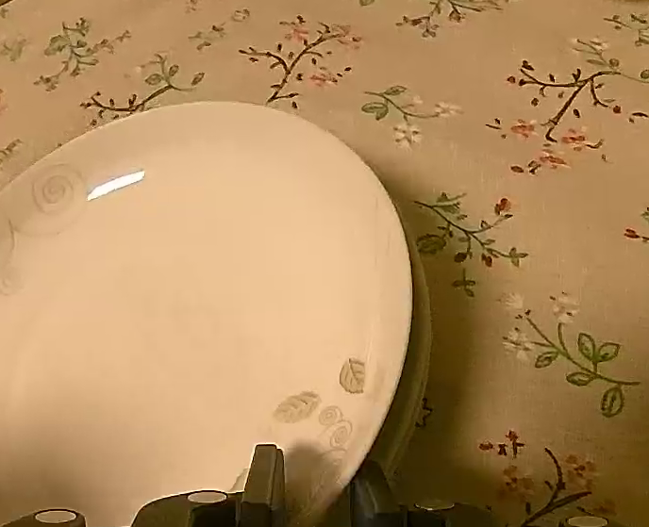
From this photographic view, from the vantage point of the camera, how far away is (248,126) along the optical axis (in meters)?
0.201

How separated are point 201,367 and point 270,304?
25 millimetres

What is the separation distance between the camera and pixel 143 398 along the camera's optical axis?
0.598 feet

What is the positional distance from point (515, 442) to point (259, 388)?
81 mm

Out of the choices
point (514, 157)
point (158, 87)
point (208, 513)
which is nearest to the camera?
point (208, 513)

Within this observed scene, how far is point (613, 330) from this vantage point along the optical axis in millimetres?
209

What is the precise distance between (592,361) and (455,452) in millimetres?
52

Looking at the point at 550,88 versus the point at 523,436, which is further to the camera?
the point at 550,88

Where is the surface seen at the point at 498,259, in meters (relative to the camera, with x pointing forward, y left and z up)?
(0.232, -0.059, 0.002)

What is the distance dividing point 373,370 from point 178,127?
0.101 m

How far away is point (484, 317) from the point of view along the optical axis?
223 mm

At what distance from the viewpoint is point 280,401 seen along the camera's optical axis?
0.550 feet

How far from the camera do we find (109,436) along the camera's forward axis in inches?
7.05

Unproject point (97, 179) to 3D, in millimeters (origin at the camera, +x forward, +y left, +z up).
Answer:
(215, 72, 27)

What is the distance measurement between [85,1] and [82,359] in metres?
0.261

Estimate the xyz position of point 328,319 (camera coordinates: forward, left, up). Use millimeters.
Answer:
(172, -1, -14)

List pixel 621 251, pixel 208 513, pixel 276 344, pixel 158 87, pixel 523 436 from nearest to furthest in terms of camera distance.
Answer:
pixel 208 513, pixel 276 344, pixel 523 436, pixel 621 251, pixel 158 87

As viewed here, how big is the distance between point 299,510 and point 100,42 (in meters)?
0.294

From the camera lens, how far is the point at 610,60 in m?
0.264

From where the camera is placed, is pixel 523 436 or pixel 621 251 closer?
pixel 523 436

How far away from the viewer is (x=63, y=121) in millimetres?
325

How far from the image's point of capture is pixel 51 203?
0.701 feet
